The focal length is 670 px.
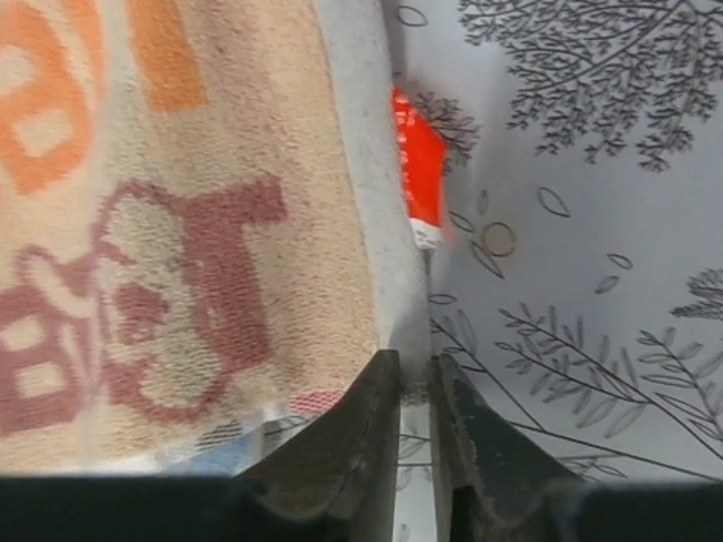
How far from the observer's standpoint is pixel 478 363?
5.79 inches

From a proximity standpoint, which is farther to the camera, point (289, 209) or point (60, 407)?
point (60, 407)

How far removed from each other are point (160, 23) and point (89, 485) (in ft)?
0.447

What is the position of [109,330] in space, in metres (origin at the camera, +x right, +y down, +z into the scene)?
(-0.062, 0.015, 0.171)

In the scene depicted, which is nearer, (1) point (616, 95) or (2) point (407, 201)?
(1) point (616, 95)

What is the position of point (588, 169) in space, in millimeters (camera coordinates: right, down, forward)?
(45, -20, 129)

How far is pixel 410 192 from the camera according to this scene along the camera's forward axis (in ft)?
0.484

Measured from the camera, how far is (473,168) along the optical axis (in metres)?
0.142

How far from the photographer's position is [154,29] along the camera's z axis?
0.498ft

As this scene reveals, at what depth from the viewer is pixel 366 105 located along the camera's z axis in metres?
0.148

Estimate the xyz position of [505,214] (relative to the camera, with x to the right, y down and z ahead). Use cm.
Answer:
(3.1, -1.2, 13.9)

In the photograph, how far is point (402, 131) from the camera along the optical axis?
5.76 inches

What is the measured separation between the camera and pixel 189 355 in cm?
16.6

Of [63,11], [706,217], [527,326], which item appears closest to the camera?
[706,217]

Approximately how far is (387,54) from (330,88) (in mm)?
15

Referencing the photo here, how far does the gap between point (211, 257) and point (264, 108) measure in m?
0.037

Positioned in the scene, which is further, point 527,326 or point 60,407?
point 60,407

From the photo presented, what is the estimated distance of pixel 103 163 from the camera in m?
0.162

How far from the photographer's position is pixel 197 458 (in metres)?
0.175

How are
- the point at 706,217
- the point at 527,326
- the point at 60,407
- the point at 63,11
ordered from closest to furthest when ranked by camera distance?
1. the point at 706,217
2. the point at 527,326
3. the point at 63,11
4. the point at 60,407

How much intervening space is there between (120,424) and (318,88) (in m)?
0.098

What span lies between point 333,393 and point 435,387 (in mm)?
39

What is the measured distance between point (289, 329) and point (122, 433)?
0.054 m
